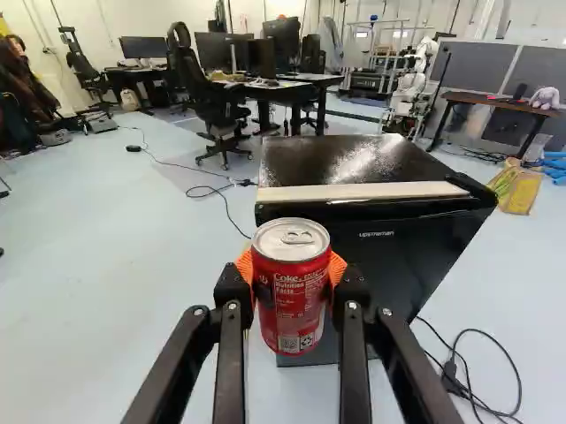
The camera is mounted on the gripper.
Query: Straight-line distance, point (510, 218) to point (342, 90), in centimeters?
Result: about 528.3 cm
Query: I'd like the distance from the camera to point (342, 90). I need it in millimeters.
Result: about 5618 mm
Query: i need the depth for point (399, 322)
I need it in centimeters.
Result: about 11.5 cm
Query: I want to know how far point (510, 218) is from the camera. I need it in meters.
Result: about 1.651 m
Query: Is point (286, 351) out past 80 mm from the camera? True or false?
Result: true
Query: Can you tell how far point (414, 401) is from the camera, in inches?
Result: about 3.4 in
